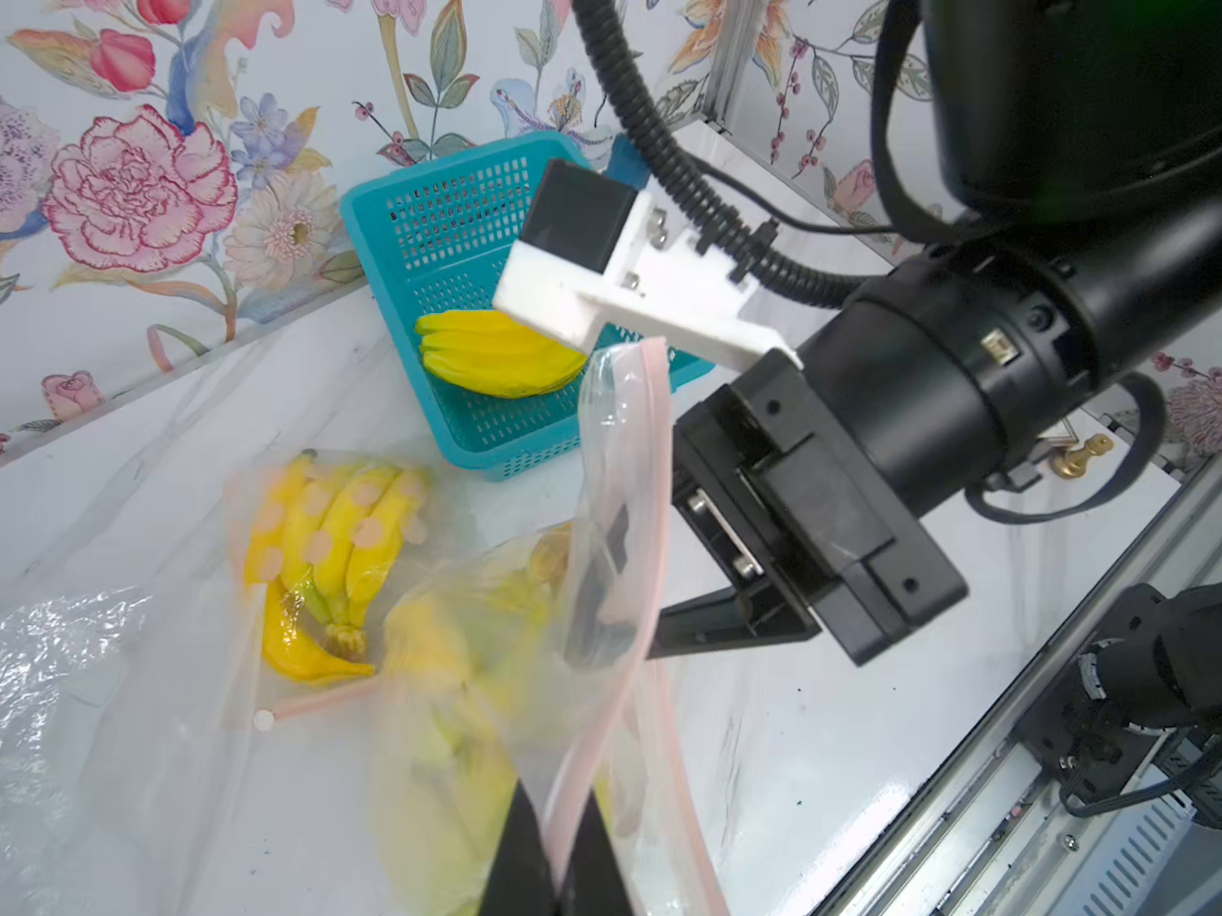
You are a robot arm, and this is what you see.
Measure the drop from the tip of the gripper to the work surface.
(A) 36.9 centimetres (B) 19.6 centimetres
A

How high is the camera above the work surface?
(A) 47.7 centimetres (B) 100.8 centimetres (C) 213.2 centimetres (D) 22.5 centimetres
A

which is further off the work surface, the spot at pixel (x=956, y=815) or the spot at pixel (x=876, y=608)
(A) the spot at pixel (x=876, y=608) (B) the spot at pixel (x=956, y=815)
A

